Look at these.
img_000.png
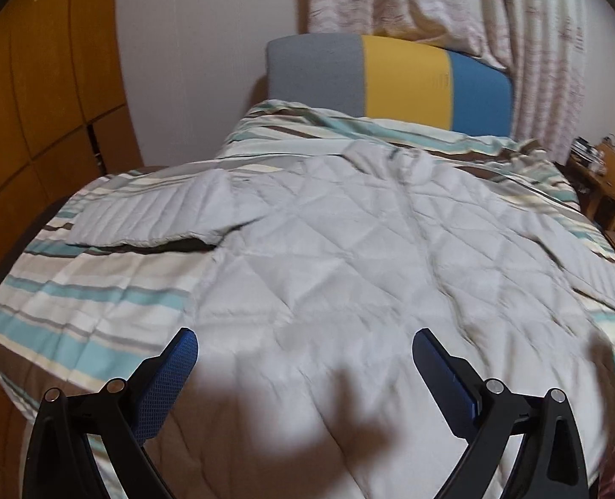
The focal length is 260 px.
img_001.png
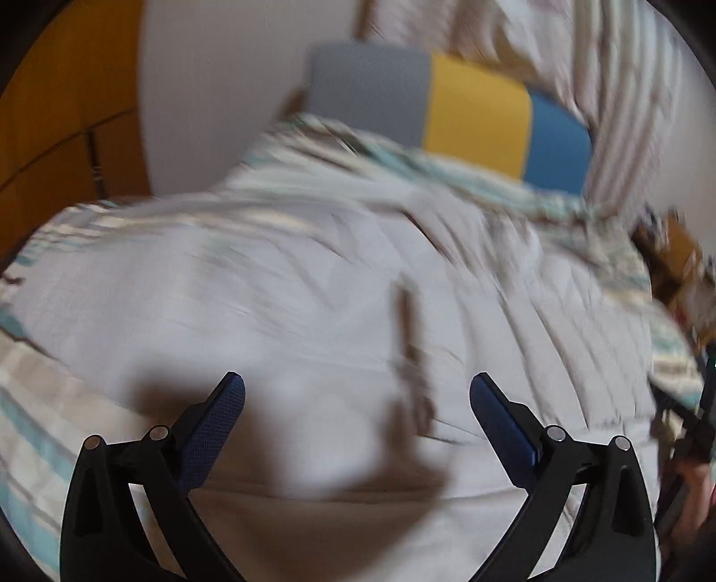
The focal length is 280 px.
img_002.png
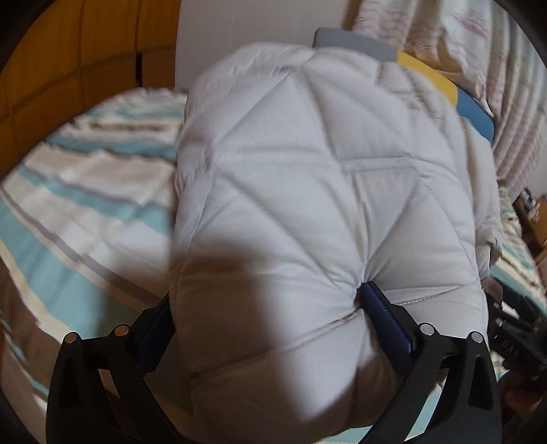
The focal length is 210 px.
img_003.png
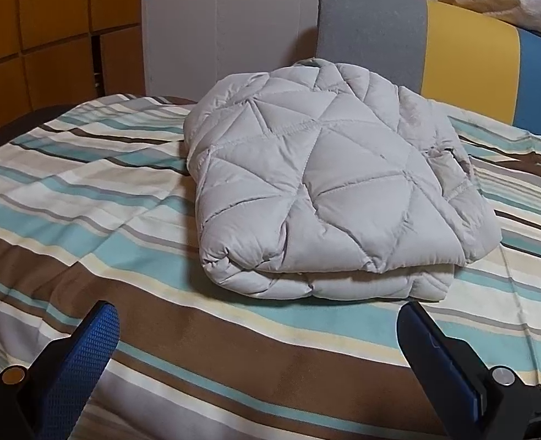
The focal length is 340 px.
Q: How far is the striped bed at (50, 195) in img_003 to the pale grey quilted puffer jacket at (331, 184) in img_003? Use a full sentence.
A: The distance separating the striped bed at (50, 195) in img_003 and the pale grey quilted puffer jacket at (331, 184) in img_003 is roughly 15.2 in.
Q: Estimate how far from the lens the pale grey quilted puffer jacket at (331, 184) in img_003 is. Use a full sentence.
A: The scene depth at the pale grey quilted puffer jacket at (331, 184) in img_003 is 10.8 in.
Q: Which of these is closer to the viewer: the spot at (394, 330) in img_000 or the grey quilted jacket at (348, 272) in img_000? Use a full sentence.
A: Between the spot at (394, 330) in img_000 and the grey quilted jacket at (348, 272) in img_000, the one that comes first in depth is the spot at (394, 330) in img_000.
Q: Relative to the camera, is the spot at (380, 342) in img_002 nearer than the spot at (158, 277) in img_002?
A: Yes.
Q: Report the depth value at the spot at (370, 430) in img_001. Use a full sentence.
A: The spot at (370, 430) in img_001 sits 5.4 in from the camera.
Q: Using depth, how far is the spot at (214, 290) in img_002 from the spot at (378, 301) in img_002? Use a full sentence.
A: Measured point to point, the spot at (214, 290) in img_002 and the spot at (378, 301) in img_002 are 2.9 in apart.
